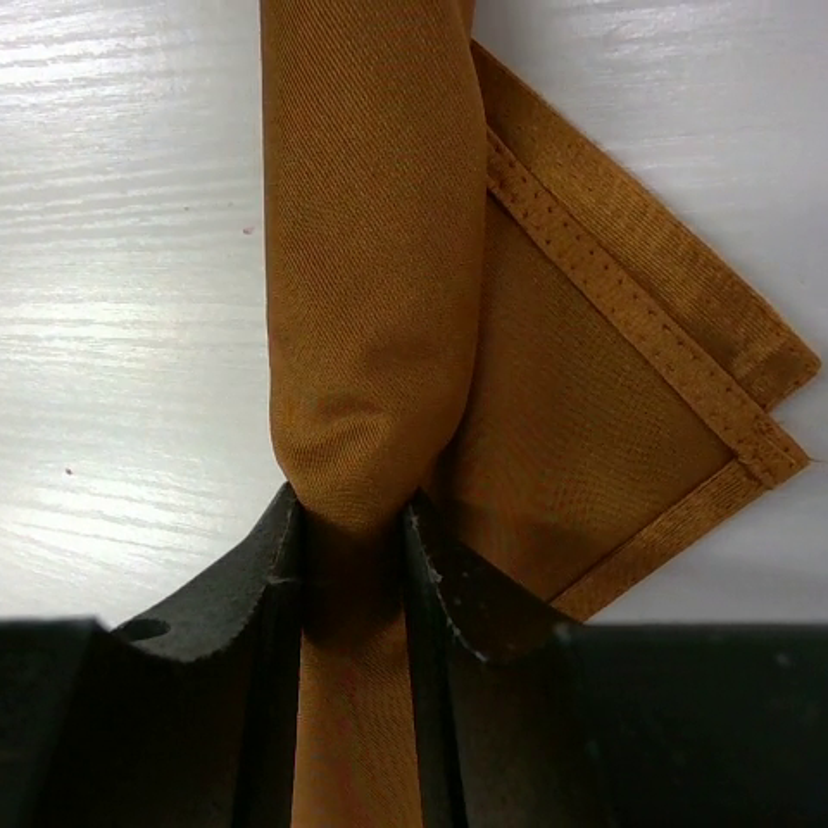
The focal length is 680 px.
In a straight line, how far is the cloth at (506, 337) from the fingertips? A rough figure will do. Reply in plain English.
Distance from the fingertips to the cloth at (506, 337): 5 centimeters.
